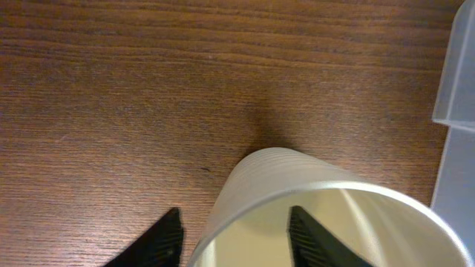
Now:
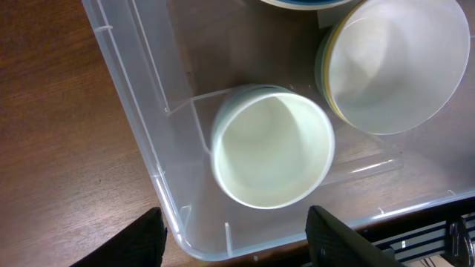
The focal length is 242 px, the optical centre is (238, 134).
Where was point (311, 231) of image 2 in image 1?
on the gripper
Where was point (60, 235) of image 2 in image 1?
out of view
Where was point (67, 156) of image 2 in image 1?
out of view
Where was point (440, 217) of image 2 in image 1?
out of view
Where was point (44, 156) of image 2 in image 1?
out of view
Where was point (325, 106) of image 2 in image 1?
out of view
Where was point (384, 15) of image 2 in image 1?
out of view
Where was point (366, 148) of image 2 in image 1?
out of view
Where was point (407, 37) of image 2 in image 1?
out of view
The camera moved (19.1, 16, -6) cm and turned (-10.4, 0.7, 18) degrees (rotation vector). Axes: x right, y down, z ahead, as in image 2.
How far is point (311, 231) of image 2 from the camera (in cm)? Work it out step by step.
In image 1: it moves with the camera, so can't triangulate
Depth ≈ 9.1 cm
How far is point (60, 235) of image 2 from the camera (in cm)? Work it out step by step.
In image 1: out of view, so can't triangulate
Depth ≈ 29.9 cm
